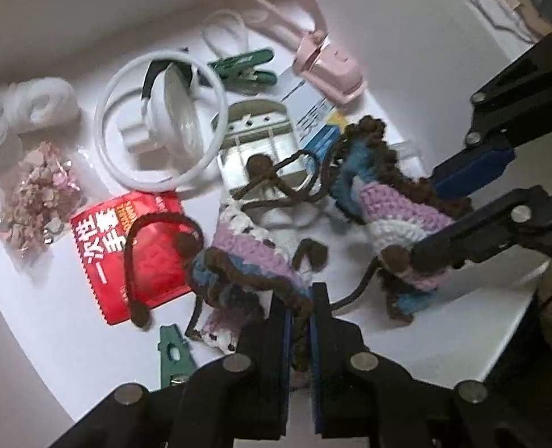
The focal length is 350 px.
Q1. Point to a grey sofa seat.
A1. No grey sofa seat visible

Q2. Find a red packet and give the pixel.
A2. (x=159, y=267)

